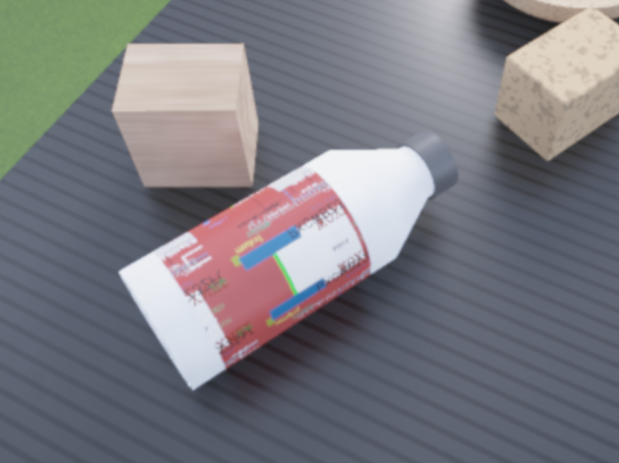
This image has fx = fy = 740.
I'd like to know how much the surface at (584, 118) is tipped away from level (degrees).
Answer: 90
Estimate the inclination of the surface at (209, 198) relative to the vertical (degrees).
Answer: 90
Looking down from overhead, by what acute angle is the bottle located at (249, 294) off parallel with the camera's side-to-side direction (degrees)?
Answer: 34
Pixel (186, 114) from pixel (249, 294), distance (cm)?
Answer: 9.5
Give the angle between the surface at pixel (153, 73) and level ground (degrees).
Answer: 0
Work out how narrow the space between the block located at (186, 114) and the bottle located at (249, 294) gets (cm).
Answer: 3.0
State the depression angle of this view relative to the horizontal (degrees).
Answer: 57
